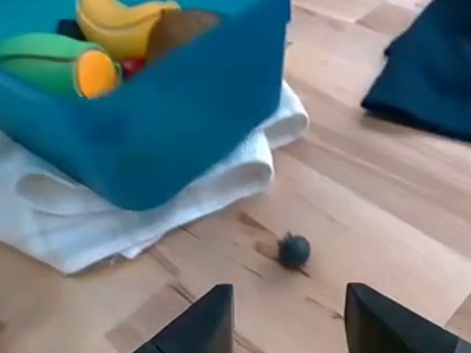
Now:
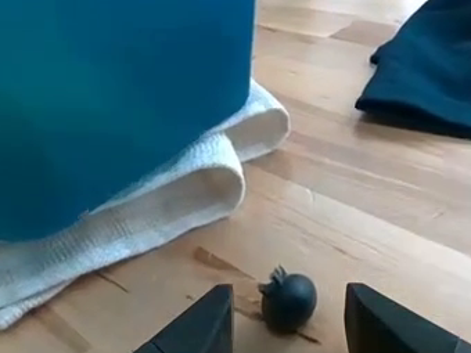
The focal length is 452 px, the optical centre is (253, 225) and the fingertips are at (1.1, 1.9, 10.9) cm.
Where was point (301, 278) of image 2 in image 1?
[302, 239]
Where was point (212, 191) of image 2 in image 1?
[252, 175]
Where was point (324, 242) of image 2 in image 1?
[323, 213]
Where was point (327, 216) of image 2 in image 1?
[327, 193]
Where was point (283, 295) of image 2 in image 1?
[290, 249]
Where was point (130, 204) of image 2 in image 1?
[201, 183]
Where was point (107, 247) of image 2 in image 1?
[187, 210]
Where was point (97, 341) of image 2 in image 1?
[183, 269]
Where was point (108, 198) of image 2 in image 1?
[188, 182]
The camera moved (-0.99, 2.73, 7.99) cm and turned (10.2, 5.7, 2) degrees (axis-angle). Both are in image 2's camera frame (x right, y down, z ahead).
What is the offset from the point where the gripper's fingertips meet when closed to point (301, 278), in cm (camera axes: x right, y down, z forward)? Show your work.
Match in image 1: (302, 239)
Lens distortion: small
With the camera's turn undone = (302, 239) rotated by (-10.2, -5.7, -2) degrees = (259, 320)
Disparity in x = 259 − 301 = -42 px
Pixels from centre = 259 − 253 = 6 px
Depth = (focal length × move right − pixels from centre × move ahead) / disparity = (452 × (-0.99) − 6 × 7.99) / (-42) = (-447.48 − 47.94) / (-42) = -495.42 / (-42) = 11.8 cm
Right of the camera = (x − centre x) × depth / focal length = (301 − 253) × 11.8 / 452 = 1.3 cm
Down from the camera = (y − centre y) × depth / focal length = (278 − 225) × 11.8 / 452 = 1.4 cm
Offset = (right, down, depth) − fingertips = (1.3, 1.4, 11.8) − (1.1, 1.9, 10.9) = (0.2, -0.5, 0.9) cm
Would the fingertips close on that exact spot? maybe
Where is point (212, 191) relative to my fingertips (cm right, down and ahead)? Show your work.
Match in image 1: (252, 175)
Lens distortion: small
With the camera's turn undone = (252, 175) rotated by (-10.2, -5.7, -2) degrees = (207, 257)
Disparity in y = 257 − 191 = 66 px
Pixels from centre = 257 − 225 = 32 px
Depth = (focal length × move down − pixels from centre × move ahead) / disparity = (452 × 2.73 − 32 × 7.99) / 66 = (1233.96 − 255.68) / 66 = 978.28 / 66 = 14.8 cm
Right of the camera = (x − centre x) × depth / focal length = (212 − 253) × 14.8 / 452 = -1.3 cm
Down from the camera = (y − centre y) × depth / focal length = (191 − 225) × 14.8 / 452 = -1.1 cm
Offset = (right, down, depth) − fingertips = (-1.3, -1.1, 14.8) − (1.1, 1.9, 10.9) = (-2.4, -3.0, 3.9) cm
Would the fingertips close on that exact spot? no
